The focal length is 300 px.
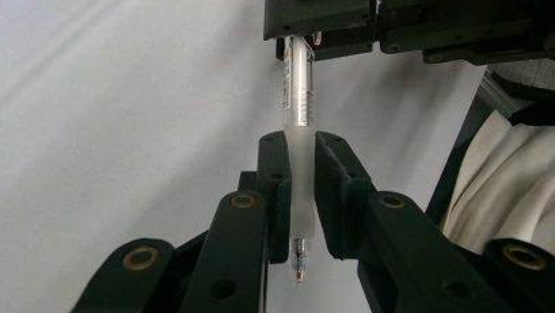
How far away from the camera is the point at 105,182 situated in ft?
0.391

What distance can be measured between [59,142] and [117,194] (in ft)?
0.099

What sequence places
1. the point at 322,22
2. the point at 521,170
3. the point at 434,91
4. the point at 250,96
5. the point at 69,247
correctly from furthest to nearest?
the point at 521,170 > the point at 434,91 > the point at 250,96 > the point at 69,247 > the point at 322,22

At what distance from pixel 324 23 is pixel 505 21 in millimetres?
70

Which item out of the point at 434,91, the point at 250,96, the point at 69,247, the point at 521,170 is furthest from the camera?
the point at 521,170

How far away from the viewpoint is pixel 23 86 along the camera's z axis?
0.117 m

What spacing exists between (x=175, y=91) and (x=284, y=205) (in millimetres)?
85

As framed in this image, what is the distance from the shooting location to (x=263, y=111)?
0.146m

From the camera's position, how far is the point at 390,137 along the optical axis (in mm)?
167

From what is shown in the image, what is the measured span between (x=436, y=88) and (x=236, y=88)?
0.421 ft

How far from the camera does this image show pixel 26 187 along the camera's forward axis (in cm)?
11.1

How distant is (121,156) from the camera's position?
123 mm

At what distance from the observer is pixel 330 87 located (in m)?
0.161

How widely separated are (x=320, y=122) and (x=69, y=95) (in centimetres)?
11.4

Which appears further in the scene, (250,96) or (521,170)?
(521,170)

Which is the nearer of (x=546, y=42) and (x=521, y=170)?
(x=546, y=42)

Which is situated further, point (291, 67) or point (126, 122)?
point (126, 122)

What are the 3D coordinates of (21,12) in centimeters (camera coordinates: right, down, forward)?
(-10.6, -5.9, 12.1)

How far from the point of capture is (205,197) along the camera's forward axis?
5.13 inches

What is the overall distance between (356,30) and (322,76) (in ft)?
0.137

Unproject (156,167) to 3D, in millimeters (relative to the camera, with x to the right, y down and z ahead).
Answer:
(-52, 5, 126)

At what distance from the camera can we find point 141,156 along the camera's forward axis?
0.125 meters

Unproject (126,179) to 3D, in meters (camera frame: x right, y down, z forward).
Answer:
(-0.062, 0.010, 0.122)
